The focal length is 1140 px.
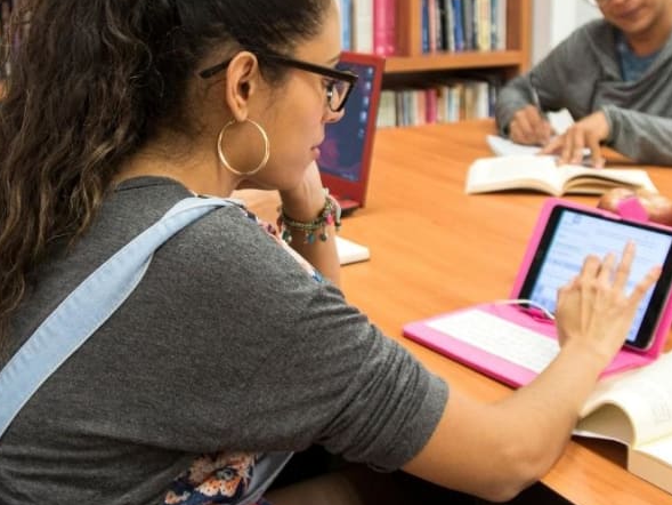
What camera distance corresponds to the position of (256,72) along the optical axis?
3.55 feet

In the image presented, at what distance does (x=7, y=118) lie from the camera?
3.71ft

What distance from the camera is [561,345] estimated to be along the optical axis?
129 cm

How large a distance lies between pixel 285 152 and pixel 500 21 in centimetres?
332

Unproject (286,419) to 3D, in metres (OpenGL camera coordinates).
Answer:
(-0.04, -0.15, -1.00)

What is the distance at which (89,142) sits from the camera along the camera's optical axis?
1052 mm

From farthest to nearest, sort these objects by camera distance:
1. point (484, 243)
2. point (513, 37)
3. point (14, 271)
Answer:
point (513, 37) → point (484, 243) → point (14, 271)

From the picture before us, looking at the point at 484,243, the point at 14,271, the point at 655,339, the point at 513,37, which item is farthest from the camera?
the point at 513,37

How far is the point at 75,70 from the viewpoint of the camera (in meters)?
1.06

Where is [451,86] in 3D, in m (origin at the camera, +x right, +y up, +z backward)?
(0.44, 0.63, -4.32)

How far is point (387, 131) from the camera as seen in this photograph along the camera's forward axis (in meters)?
3.07

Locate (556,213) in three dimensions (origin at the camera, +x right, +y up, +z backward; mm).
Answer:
(304, 54, -1560)

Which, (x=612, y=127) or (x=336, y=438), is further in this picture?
(x=612, y=127)

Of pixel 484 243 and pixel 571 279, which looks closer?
pixel 571 279

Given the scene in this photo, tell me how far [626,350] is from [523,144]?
56.8 inches

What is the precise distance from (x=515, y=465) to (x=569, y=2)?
3407mm

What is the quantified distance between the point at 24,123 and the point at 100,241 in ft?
0.52

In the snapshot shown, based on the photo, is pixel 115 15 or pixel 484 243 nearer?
pixel 115 15

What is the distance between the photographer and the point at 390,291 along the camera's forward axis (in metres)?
1.72

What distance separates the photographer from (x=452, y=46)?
13.9 feet

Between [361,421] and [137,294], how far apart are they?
23cm

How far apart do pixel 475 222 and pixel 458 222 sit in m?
0.03

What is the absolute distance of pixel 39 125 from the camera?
1.08m
